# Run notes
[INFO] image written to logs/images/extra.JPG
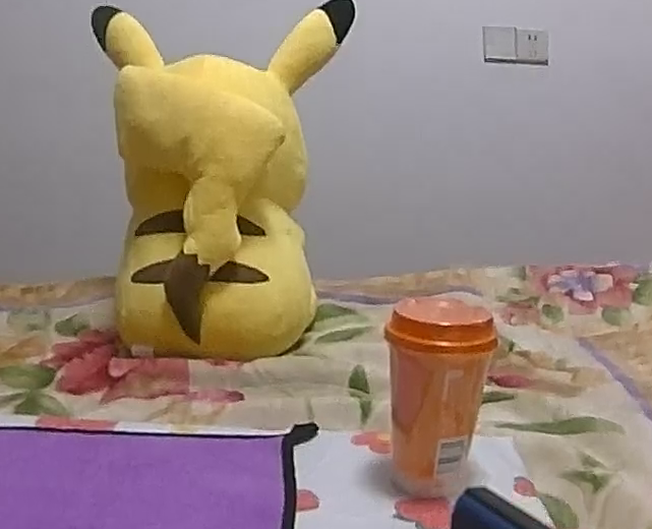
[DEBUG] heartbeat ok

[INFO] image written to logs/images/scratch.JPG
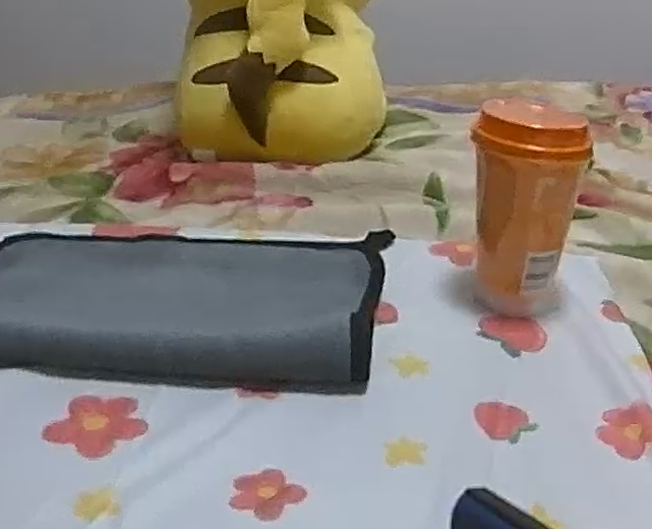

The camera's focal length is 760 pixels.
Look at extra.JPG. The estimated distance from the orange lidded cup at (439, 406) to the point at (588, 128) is 1.5 m.
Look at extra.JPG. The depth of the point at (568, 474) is 0.6 m.
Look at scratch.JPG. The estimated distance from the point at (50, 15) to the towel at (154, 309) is 1.6 m.
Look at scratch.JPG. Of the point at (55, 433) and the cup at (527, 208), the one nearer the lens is the point at (55, 433).
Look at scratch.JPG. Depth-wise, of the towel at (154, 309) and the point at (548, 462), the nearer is the point at (548, 462).
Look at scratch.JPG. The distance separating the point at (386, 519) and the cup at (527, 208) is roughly 0.2 m.
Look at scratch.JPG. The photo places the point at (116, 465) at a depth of 0.4 m.
